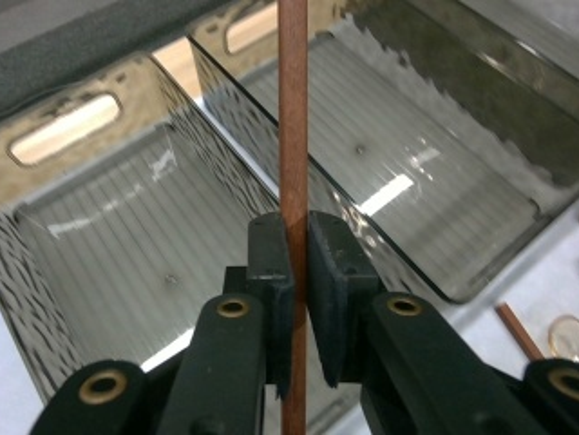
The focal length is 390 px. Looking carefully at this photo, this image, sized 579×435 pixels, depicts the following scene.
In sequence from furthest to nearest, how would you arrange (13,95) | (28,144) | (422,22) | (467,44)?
(13,95) > (422,22) > (467,44) > (28,144)

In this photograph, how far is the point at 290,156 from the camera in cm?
9.2

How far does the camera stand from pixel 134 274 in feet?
0.914

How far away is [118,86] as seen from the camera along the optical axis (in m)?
0.280

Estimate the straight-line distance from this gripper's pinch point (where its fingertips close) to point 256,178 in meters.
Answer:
0.129

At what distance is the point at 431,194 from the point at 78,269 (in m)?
0.276

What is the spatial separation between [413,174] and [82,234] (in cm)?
26.6

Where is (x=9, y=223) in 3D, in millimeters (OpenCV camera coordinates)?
(-212, 5, 282)

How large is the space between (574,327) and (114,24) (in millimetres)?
1572

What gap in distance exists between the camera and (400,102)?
0.359 meters

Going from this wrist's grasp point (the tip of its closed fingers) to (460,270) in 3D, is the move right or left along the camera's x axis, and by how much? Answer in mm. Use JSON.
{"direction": "right", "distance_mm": 122}

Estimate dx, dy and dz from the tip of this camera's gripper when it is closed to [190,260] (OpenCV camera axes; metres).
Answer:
(-0.074, 0.024, 0.171)

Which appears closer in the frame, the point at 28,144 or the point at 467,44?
the point at 28,144

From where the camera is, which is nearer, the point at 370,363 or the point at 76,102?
the point at 370,363

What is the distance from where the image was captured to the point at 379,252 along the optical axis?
23.7cm

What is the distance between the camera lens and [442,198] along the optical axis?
31.8 cm

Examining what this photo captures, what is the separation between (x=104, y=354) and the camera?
0.834ft

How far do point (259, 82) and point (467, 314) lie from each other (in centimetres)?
25.8

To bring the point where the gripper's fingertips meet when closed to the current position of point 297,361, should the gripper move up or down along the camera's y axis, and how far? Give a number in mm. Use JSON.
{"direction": "down", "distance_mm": 26}

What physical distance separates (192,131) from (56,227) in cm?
13.0

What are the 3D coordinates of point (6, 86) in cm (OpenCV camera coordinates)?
(-93.9, -43.5, 122.9)

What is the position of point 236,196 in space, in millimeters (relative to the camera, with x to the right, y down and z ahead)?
(-41, -16, 294)

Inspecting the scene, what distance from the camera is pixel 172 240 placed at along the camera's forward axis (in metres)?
0.291

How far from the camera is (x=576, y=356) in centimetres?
27.1

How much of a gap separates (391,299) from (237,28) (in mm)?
306

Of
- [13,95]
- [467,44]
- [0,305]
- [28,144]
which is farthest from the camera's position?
[13,95]

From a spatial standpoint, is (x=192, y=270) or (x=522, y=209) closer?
(x=192, y=270)
